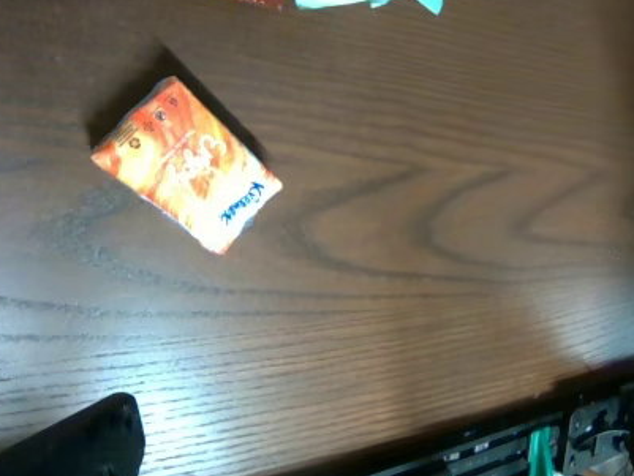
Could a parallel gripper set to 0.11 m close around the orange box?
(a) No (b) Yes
b
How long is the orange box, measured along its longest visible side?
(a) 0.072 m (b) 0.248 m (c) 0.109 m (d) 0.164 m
a
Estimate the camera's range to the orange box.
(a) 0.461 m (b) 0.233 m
b
